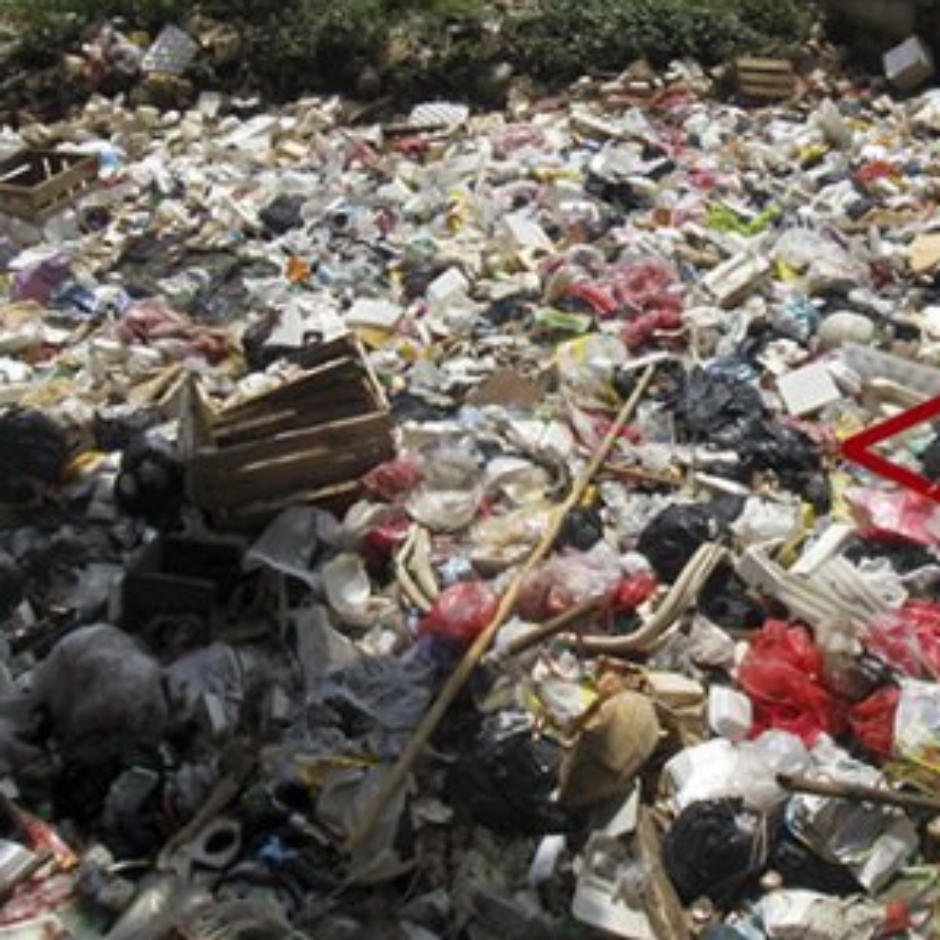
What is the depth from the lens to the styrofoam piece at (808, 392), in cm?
427.0
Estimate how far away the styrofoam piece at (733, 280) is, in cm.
516.0
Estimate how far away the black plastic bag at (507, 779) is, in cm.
264.8
